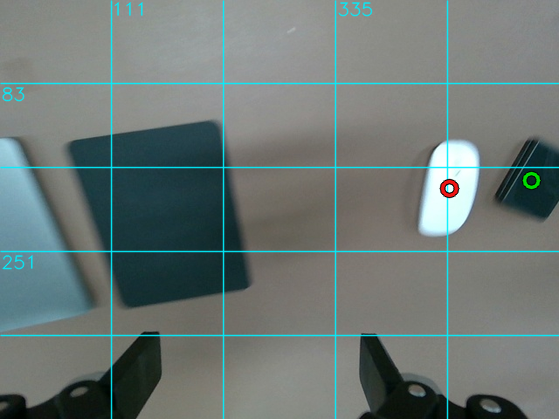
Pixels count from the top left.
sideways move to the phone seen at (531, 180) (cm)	right: 31.4
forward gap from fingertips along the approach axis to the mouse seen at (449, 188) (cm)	23.6
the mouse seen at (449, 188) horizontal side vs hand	right
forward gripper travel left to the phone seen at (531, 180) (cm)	25.4
